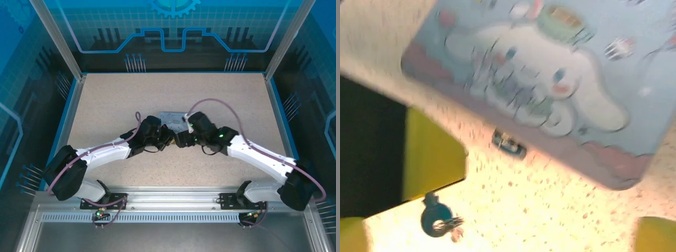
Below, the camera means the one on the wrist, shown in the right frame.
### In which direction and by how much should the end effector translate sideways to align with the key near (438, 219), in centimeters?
About 3 cm to the left.

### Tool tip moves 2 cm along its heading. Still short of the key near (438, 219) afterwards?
yes

